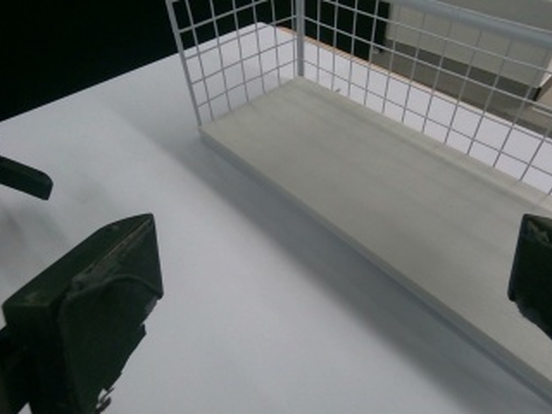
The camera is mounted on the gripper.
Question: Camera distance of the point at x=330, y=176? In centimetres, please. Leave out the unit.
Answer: 33.6

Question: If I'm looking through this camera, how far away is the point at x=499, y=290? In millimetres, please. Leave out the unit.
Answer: 247

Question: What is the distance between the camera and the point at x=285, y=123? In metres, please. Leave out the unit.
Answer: 0.397

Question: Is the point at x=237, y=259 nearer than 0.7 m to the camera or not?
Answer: Yep.

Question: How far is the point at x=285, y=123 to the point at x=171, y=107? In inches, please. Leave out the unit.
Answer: 6.0

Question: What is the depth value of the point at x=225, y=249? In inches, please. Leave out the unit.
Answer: 12.2

